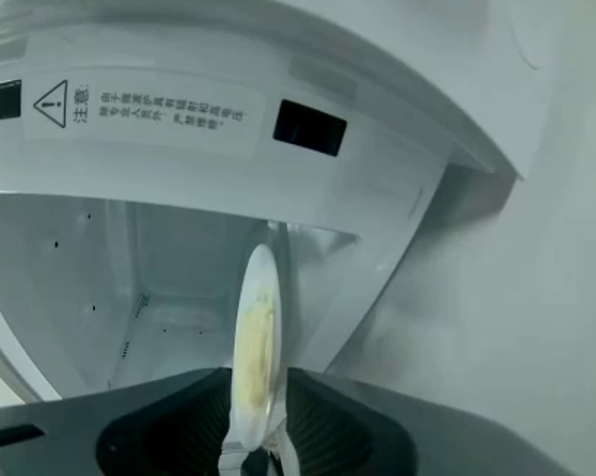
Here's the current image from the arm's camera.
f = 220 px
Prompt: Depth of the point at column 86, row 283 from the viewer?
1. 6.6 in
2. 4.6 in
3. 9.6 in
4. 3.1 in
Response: 1

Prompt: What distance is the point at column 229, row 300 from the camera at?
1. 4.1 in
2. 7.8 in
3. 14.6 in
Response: 3

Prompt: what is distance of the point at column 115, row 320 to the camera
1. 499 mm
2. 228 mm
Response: 2

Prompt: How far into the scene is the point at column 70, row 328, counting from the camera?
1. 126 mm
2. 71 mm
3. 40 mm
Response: 1

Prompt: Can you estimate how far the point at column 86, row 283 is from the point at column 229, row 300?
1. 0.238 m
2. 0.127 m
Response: 1

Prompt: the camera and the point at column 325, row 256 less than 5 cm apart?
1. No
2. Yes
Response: 1

